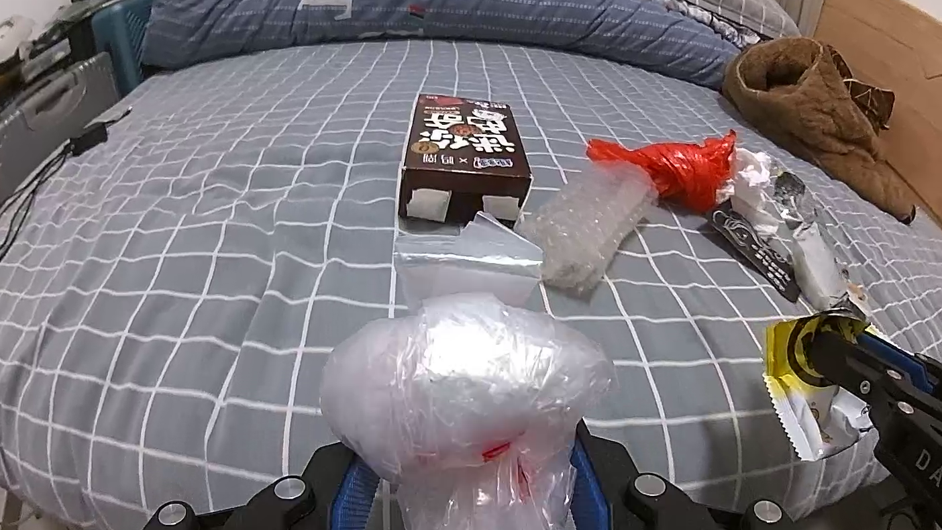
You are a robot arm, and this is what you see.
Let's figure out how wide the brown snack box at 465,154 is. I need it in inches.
3.5 in.
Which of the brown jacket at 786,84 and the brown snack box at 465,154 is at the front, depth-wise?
The brown snack box.
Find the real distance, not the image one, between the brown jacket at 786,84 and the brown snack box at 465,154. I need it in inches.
31.2 in.
